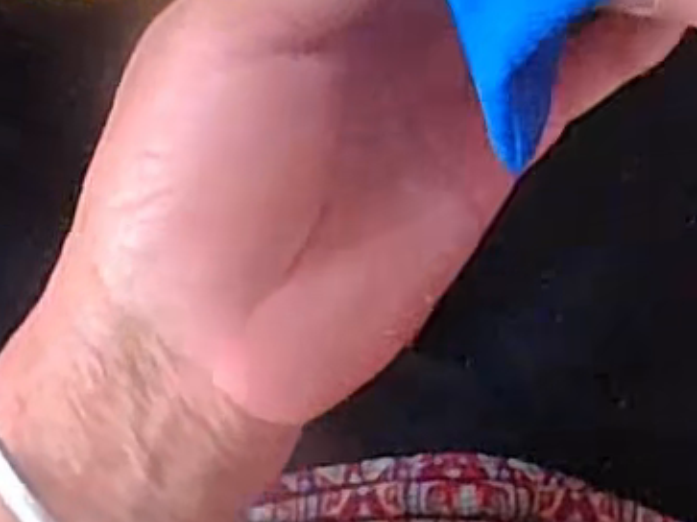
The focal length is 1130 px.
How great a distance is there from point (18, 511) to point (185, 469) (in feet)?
0.102

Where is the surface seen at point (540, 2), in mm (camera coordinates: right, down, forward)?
(34, -46, 195)

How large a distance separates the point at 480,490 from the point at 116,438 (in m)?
0.153

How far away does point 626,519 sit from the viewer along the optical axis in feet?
1.092

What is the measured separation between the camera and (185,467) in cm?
22.0

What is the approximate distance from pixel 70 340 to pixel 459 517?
6.39 inches

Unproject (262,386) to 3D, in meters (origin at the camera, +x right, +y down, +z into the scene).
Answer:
(-0.016, 0.023, 0.214)

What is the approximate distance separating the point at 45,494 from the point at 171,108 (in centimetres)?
7.7

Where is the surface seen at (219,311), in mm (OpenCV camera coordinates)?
(-23, 9, 206)

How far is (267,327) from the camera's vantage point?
0.210m

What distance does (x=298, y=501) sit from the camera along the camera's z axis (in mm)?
352

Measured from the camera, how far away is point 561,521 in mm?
334

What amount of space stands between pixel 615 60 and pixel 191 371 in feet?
0.375

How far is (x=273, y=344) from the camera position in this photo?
0.695ft

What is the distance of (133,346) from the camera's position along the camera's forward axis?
0.686ft

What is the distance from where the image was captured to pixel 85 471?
217 mm

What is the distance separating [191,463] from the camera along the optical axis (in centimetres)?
22.0
